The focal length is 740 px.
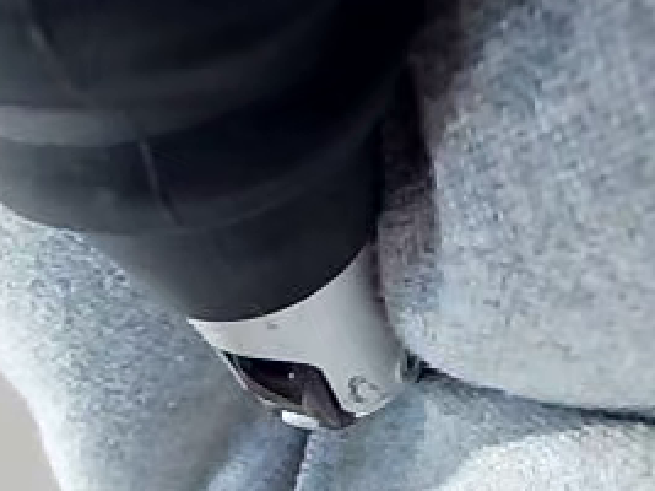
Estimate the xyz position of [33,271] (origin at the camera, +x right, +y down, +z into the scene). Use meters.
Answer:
(-0.035, 0.003, 0.095)

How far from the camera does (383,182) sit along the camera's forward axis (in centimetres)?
6.7

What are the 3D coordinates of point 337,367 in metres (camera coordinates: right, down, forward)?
(0.001, 0.013, 0.083)

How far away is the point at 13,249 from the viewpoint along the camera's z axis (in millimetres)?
94

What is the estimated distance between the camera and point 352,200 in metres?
0.064

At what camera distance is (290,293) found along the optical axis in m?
0.070

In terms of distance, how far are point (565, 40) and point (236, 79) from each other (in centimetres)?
2.1

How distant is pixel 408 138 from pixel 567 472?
31mm

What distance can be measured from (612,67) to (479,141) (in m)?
0.014

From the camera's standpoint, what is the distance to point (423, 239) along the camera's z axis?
0.065 meters

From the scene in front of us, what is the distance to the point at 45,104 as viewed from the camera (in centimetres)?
4.9

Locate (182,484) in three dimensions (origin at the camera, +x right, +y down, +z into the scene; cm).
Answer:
(-2.1, 3.5, 11.4)

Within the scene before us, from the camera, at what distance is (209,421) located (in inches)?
4.25

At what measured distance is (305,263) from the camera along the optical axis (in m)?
0.067

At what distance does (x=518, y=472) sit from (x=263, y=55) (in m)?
0.045

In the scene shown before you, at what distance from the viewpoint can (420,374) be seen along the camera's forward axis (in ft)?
0.293

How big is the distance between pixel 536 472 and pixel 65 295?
0.061 metres
